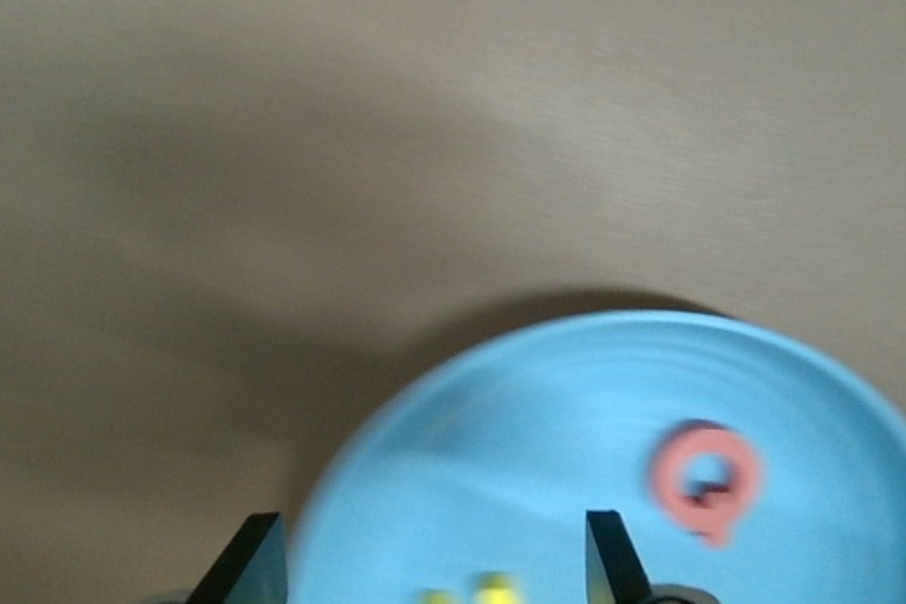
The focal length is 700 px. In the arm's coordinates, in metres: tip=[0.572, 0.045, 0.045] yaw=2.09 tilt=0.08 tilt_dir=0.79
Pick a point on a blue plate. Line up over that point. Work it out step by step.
Blue plate: pixel (473, 475)
Where the gripper would land: (439, 455)
Offset right in the picture ≈ 0.010 m
Offset up in the picture ≈ -0.008 m
Picture right, in the arm's axes = (cos(yaw), sin(yaw)) = (cos(2.09), sin(2.09)) = (-0.496, 0.868)
Picture up, in the arm's axes = (-sin(yaw), cos(yaw)) = (-0.868, -0.496)
Move = offset right * picture right + offset up * picture up = 0.010 * (-0.496, 0.868) + (-0.008) * (-0.868, -0.496) = (0.002, 0.013) m
Goal = tip + move = (0.572, 0.045) + (0.002, 0.013) = (0.574, 0.058) m
Distance to move = sqrt(0.002^2 + 0.013^2) = 0.013 m
Lined up to begin with (within 0.02 m)? 0.013 < 0.02, so yes
